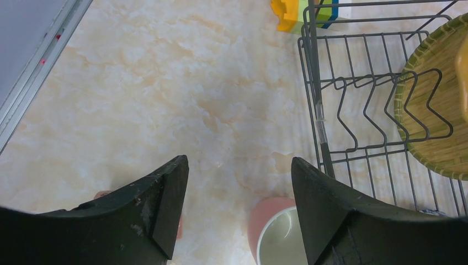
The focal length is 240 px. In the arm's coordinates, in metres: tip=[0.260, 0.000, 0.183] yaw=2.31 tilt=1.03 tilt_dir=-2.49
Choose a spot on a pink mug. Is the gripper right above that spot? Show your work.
Pink mug: pixel (276, 232)
Spot straight below the gripper: (218, 166)
Gap right in the image ≈ 0.077 m
Gap up in the image ≈ -0.086 m
Image right, in the arm's axes = (cos(yaw), sin(yaw)) = (cos(2.31), sin(2.31)) = (-0.674, 0.739)
Image up, in the arm's axes = (-sin(yaw), cos(yaw)) = (-0.739, -0.674)
Move = gap right × image right + gap up × image up = 0.077 × (-0.674, 0.739) + (-0.086) × (-0.739, -0.674) = (0.012, 0.115) m
New position = tip + move = (0.260, 0.000) + (0.012, 0.115) = (0.272, 0.115) m
Distance to move = √(0.012² + 0.115²) = 0.116 m
Lined up (within 0.02 m)? 0.116 ≥ 0.02, so no
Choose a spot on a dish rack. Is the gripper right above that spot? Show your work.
Dish rack: pixel (359, 110)
Spot straight below the gripper: (218, 166)
Gap right in the image ≈ 0.203 m
Gap up in the image ≈ 0.080 m
Image right, in the arm's axes = (cos(yaw), sin(yaw)) = (cos(2.31), sin(2.31)) = (-0.674, 0.739)
Image up, in the arm's axes = (-sin(yaw), cos(yaw)) = (-0.739, -0.674)
Move = gap right × image right + gap up × image up = 0.203 × (-0.674, 0.739) + 0.080 × (-0.739, -0.674) = (-0.196, 0.096) m
New position = tip + move = (0.260, 0.000) + (-0.196, 0.096) = (0.064, 0.096) m
Distance to move = √((-0.196)² + 0.096²) = 0.218 m
Lined up (within 0.02 m)? 0.218 ≥ 0.02, so no
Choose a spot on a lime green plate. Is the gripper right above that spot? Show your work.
Lime green plate: pixel (436, 110)
Spot straight below the gripper: (218, 166)
Gap right in the image ≈ 0.254 m
Gap up in the image ≈ 0.066 m
Image right, in the arm's axes = (cos(yaw), sin(yaw)) = (cos(2.31), sin(2.31)) = (-0.674, 0.739)
Image up, in the arm's axes = (-sin(yaw), cos(yaw)) = (-0.739, -0.674)
Move = gap right × image right + gap up × image up = 0.254 × (-0.674, 0.739) + 0.066 × (-0.739, -0.674) = (-0.220, 0.143) m
New position = tip + move = (0.260, 0.000) + (-0.220, 0.143) = (0.040, 0.143) m
Distance to move = √((-0.220)² + 0.143²) = 0.262 m
Lined up (within 0.02 m)? 0.262 ≥ 0.02, so no
